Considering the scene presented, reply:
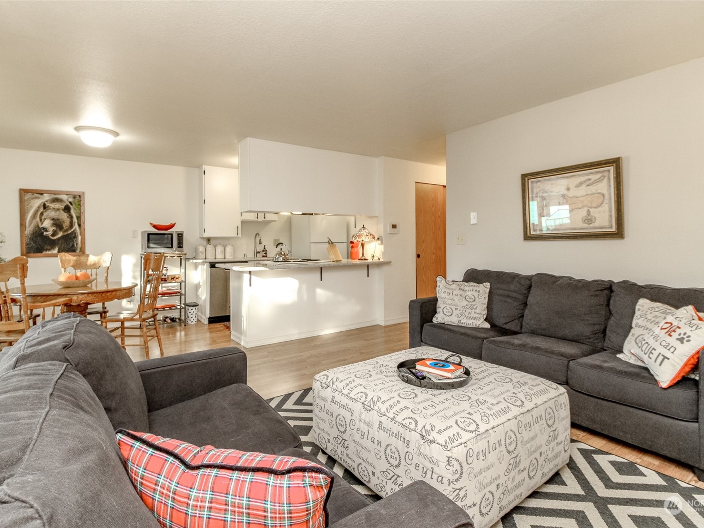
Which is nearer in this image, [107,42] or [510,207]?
[107,42]

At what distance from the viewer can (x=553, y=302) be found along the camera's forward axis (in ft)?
9.90

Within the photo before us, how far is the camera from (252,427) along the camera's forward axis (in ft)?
4.84

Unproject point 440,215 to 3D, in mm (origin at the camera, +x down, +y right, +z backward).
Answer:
(-781, 1408, -6236)

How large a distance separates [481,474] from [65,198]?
5830 millimetres

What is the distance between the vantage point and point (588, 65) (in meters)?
2.76

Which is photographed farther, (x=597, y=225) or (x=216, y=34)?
(x=597, y=225)

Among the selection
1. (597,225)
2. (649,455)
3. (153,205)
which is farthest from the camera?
(153,205)

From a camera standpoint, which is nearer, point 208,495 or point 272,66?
point 208,495

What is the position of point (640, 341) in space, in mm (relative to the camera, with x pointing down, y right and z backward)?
(441, 1634, -2235)

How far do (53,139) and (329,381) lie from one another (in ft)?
14.8

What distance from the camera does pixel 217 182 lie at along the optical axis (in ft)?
19.3

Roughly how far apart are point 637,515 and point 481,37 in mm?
2568

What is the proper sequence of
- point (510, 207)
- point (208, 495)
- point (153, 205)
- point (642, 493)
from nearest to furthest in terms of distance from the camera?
1. point (208, 495)
2. point (642, 493)
3. point (510, 207)
4. point (153, 205)

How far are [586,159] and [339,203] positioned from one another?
2.82m

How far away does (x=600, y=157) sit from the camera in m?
3.18

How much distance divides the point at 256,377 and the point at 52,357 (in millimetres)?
2397

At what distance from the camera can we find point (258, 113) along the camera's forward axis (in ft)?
11.8

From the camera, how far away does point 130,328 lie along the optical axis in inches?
169

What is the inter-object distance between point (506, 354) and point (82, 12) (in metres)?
3.29

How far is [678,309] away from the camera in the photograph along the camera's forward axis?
2.39 metres

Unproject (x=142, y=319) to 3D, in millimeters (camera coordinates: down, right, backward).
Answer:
(563, -2115, -3874)

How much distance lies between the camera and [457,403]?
1693 mm
